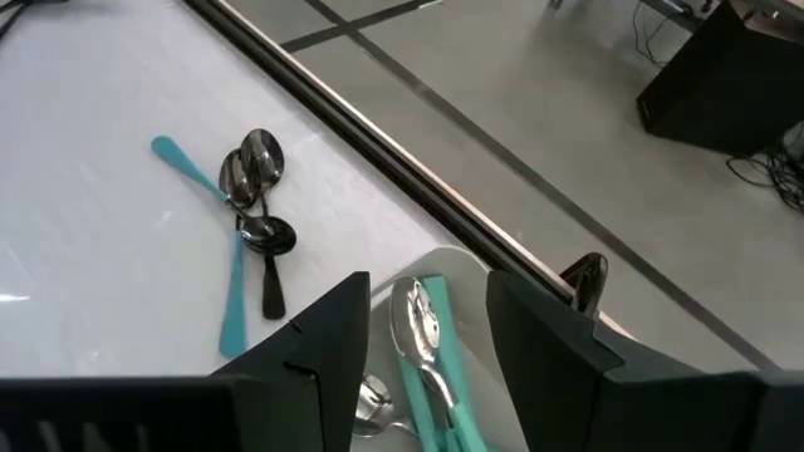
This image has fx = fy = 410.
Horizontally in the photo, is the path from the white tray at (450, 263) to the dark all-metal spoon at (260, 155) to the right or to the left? Left.
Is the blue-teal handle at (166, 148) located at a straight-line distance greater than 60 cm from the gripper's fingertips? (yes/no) No.
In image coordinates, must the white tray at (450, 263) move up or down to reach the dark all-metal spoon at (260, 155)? Up.
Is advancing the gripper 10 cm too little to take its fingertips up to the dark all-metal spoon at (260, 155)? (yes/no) Yes.
